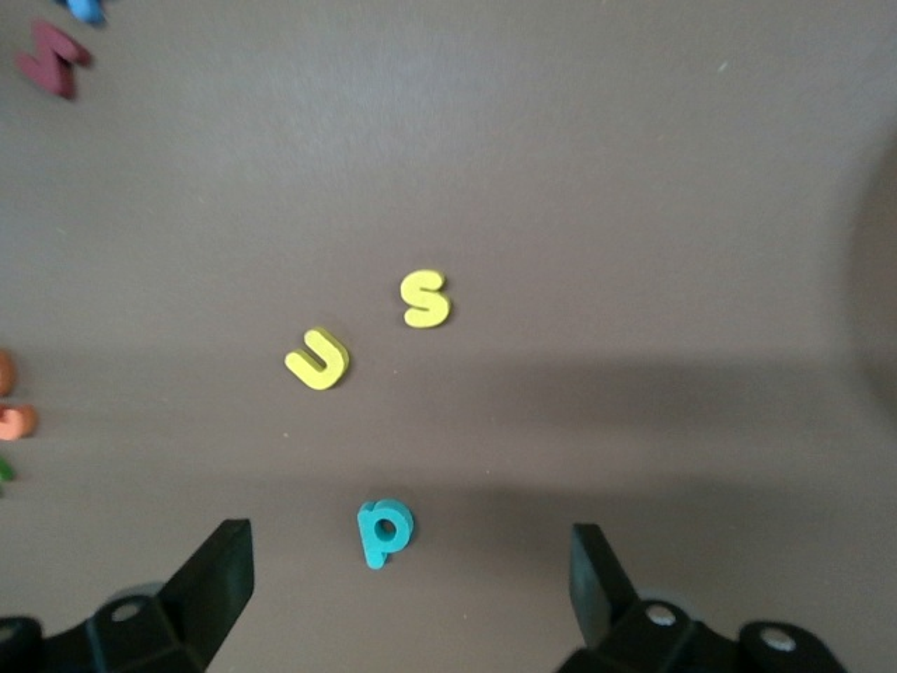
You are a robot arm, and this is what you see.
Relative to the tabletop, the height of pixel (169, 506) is zero centimetres.
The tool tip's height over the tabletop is nine centimetres.
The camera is twenty-four centimetres above the tabletop.
